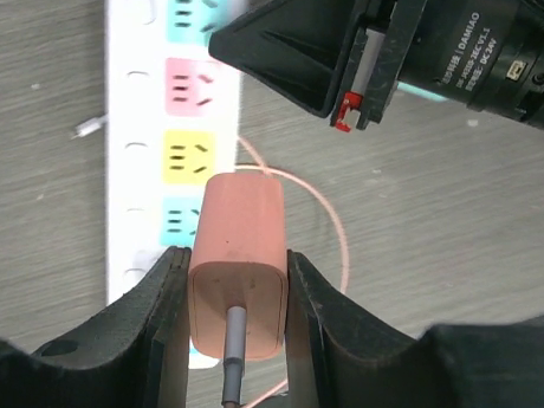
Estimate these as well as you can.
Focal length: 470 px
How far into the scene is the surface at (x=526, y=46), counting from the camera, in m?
0.179 metres
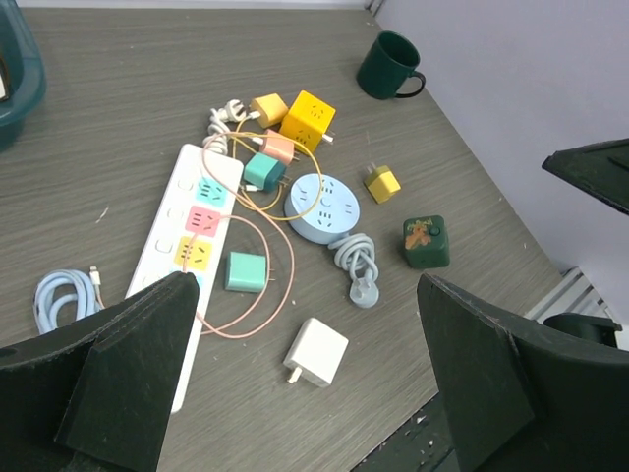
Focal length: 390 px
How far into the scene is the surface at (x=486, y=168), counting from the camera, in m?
0.802 metres
